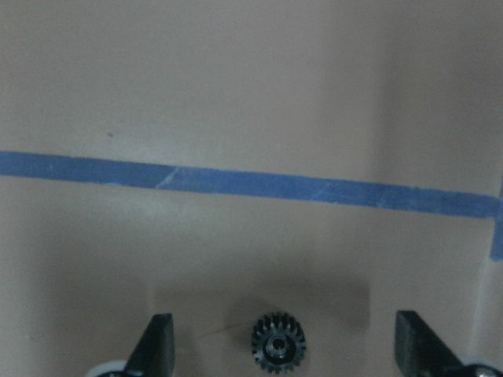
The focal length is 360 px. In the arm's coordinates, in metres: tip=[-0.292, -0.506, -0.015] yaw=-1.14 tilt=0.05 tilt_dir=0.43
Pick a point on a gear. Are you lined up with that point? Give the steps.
Gear: pixel (279, 345)
Where the gripper would land: (281, 320)
Gap right in the image ≈ -0.002 m
Gap up in the image ≈ -0.007 m
Image right, in the arm's axes = (cos(yaw), sin(yaw)) = (cos(-1.14), sin(-1.14)) = (0.418, -0.909)
Image up, in the arm's axes = (-sin(yaw), cos(yaw)) = (0.909, 0.418)
Move = gap right × image right + gap up × image up = -0.002 × (0.418, -0.909) + (-0.007) × (0.909, 0.418) = (-0.007, -0.001) m
New position = tip + move = (-0.292, -0.506) + (-0.007, -0.001) = (-0.299, -0.507) m
Distance to move = √((-0.007)² + (-0.001)²) = 0.007 m
Lined up (within 0.02 m)? 0.007 < 0.02, so yes
